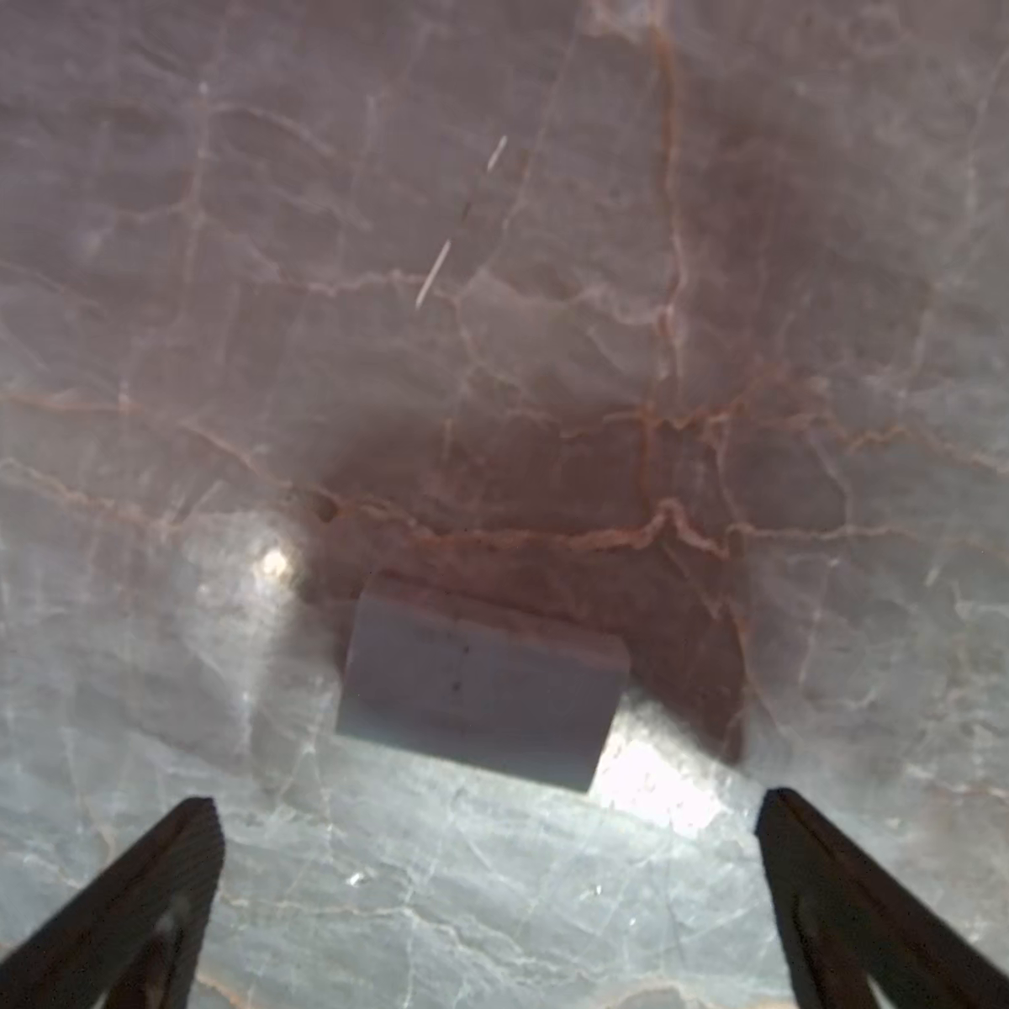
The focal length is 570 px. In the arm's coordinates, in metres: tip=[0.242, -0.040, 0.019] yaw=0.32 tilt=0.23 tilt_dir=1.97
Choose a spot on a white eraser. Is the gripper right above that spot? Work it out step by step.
White eraser: at (478, 689)
Spot straight below the gripper: (489, 771)
Error right in the picture ≈ -0.001 m
Error up in the picture ≈ 0.022 m
Picture right, in the arm's axes = (cos(yaw), sin(yaw)) = (cos(0.32), sin(0.32)) = (0.949, 0.315)
Picture up, in the arm's axes = (-sin(yaw), cos(yaw)) = (-0.315, 0.949)
Move = error right * picture right + error up * picture up = -0.001 * (0.949, 0.315) + 0.022 * (-0.315, 0.949) = (-0.008, 0.021) m
New position = tip + move = (0.242, -0.040) + (-0.008, 0.021) = (0.234, -0.019) m
Length of the move = sqrt((-0.008)^2 + 0.021^2) = 0.022 m
Lined up (within 0.02 m)? 0.022 >= 0.02, so no
